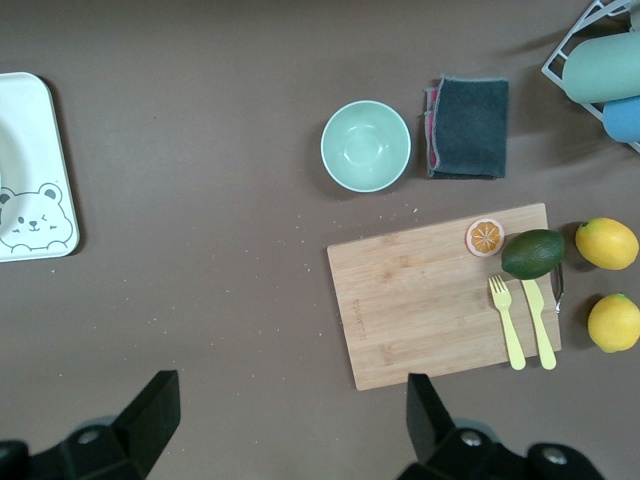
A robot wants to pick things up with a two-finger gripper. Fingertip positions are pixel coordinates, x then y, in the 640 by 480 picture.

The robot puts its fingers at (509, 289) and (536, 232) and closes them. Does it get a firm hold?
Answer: No

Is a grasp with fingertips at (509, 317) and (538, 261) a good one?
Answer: No

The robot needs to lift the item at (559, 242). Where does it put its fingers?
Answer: [[517, 282], [548, 225]]

